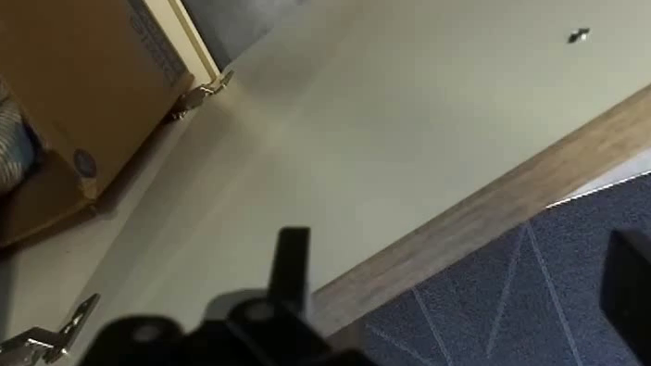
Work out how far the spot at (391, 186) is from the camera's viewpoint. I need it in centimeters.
about 29.2 cm

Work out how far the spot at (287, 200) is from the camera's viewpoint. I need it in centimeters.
about 36.7 cm

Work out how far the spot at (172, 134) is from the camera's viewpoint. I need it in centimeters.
about 81.0 cm

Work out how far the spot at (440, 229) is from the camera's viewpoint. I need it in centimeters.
about 24.7 cm

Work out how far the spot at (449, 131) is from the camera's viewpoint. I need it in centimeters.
about 29.5 cm

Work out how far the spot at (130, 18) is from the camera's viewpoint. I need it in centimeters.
about 82.3 cm

